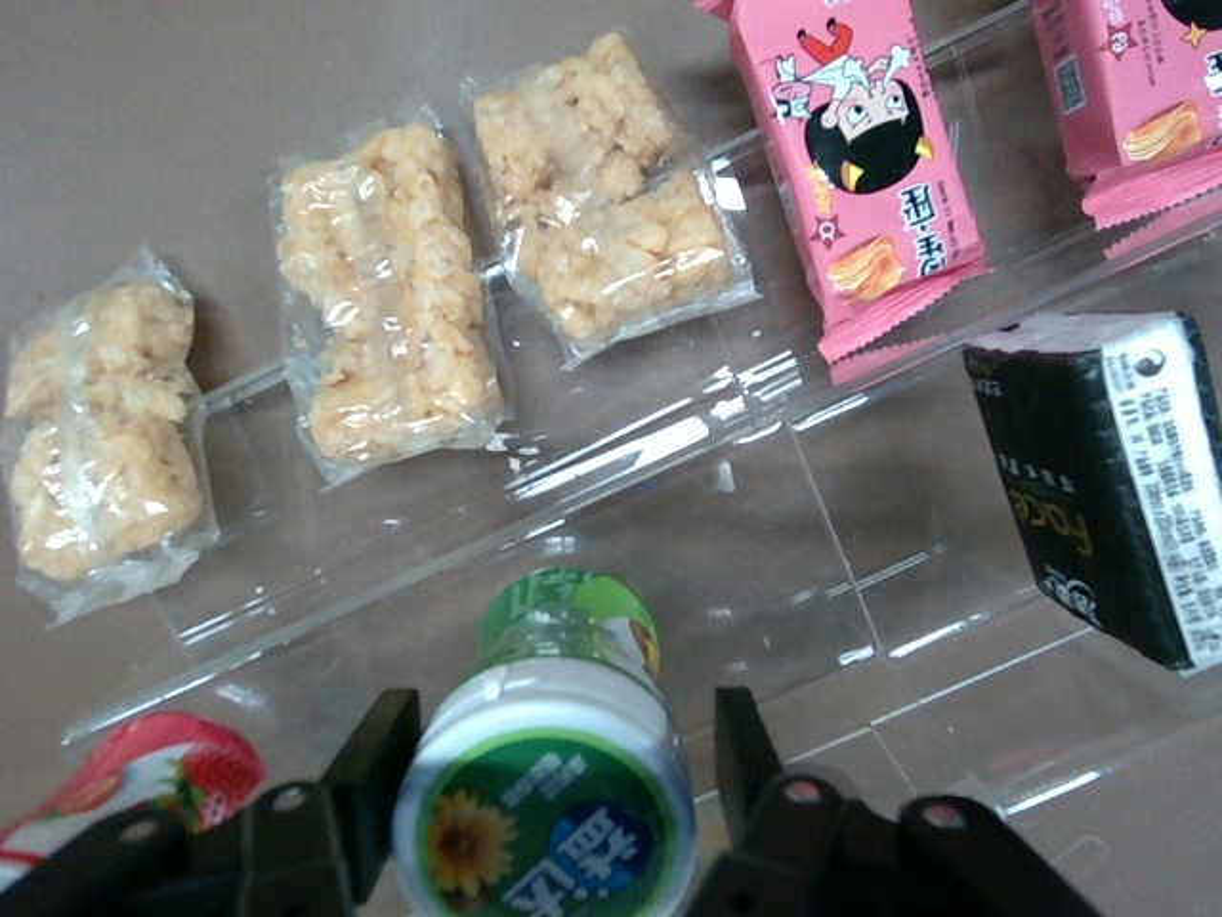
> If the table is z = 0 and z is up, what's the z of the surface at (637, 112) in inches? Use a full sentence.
Measured up from the table, the surface at (637, 112) is at 1.4 inches.
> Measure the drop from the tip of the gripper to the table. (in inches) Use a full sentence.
To bring its tips level with the table, the hand must descend 5.6 inches.
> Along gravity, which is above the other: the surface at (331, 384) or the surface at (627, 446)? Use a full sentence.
The one that's higher is the surface at (331, 384).
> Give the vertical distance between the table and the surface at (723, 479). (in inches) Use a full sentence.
Relative to the table, the height of the surface at (723, 479) is 0.0 inches.
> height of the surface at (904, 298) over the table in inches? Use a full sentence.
The surface at (904, 298) is 2.0 inches above the table.
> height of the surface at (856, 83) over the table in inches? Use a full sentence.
Relative to the table, the height of the surface at (856, 83) is 2.7 inches.
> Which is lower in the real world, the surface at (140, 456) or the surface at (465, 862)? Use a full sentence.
Of the surface at (140, 456) and the surface at (465, 862), the surface at (140, 456) is lower.
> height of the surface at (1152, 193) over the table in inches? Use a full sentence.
The surface at (1152, 193) is 2.2 inches above the table.
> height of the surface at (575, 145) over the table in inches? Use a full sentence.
Relative to the table, the height of the surface at (575, 145) is 1.4 inches.
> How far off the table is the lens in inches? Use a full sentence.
The camera is 11.3 inches above the table.
